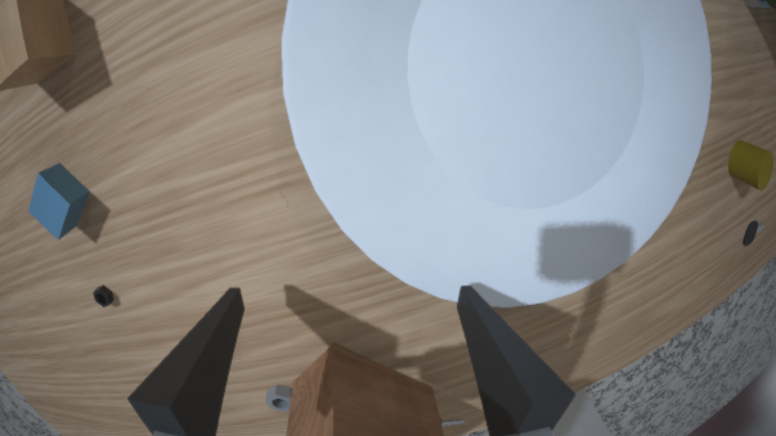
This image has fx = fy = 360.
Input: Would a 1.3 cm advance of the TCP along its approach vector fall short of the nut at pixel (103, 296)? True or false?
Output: true
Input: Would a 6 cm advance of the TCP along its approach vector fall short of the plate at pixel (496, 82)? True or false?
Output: false
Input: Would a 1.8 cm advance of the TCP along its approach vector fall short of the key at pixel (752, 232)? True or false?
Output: true
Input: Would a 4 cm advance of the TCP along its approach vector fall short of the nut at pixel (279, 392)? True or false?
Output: false
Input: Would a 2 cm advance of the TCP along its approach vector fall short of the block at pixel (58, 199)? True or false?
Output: false
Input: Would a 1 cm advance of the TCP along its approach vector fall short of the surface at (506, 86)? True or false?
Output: true
